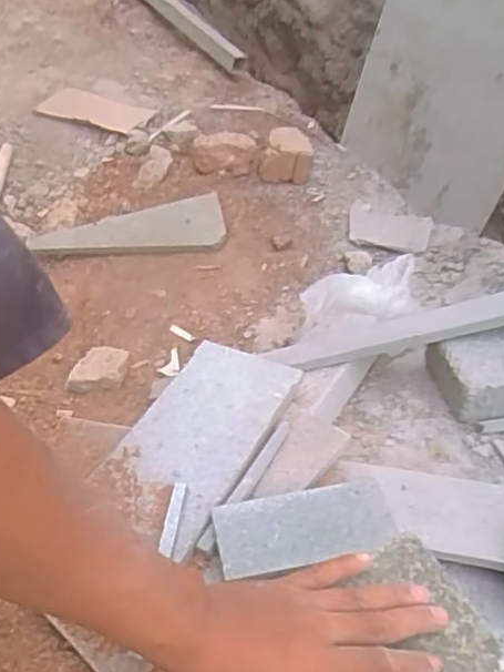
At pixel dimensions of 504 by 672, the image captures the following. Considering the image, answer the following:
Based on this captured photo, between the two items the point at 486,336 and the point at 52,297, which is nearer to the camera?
the point at 52,297

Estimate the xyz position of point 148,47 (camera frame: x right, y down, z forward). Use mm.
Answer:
(-252, -706, 1510)

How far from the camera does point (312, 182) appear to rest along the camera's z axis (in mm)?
1071

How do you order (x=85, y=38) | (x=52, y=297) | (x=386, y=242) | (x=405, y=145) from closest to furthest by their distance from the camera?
(x=52, y=297)
(x=386, y=242)
(x=85, y=38)
(x=405, y=145)

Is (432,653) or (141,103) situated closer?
(432,653)

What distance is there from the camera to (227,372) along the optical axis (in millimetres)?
686

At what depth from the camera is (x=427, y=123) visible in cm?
174.1

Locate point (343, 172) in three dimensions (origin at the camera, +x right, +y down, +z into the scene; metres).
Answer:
(0.158, -0.283, 1.095)

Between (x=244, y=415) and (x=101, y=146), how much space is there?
69.5 cm

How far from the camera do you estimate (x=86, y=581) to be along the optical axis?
336 millimetres

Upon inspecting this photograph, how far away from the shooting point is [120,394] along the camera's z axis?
75.6cm

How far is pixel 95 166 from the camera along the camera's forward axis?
1.080m

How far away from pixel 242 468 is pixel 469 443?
0.237m

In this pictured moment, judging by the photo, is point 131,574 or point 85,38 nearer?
point 131,574

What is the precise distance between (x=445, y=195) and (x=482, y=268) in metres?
0.889

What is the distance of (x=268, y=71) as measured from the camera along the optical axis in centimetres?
245.9

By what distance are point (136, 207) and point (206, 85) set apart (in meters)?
0.479

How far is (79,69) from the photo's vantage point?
1.377 m

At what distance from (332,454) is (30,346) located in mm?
320

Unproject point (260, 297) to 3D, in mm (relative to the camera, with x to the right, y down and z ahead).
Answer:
(12, -54, 890)

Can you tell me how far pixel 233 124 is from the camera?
121.0 centimetres

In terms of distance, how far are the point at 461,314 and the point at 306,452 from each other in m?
0.231

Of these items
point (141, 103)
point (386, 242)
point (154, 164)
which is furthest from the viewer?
point (141, 103)
